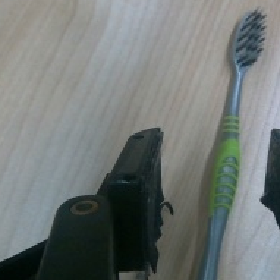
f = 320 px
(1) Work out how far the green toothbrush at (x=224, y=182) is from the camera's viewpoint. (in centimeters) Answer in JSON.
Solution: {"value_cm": 14.6}
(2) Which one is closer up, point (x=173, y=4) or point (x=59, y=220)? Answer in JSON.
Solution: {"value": "point (x=59, y=220)"}
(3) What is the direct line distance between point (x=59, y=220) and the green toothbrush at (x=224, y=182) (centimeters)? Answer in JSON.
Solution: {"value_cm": 9.4}
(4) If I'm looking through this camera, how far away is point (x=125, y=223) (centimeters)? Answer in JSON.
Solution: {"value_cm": 7.8}
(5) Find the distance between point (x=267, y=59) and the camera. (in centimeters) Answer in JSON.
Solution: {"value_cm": 16.2}
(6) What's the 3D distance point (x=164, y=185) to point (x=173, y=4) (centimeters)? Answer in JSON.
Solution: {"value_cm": 9.8}
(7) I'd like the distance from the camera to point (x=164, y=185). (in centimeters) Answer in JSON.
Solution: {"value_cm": 16.0}
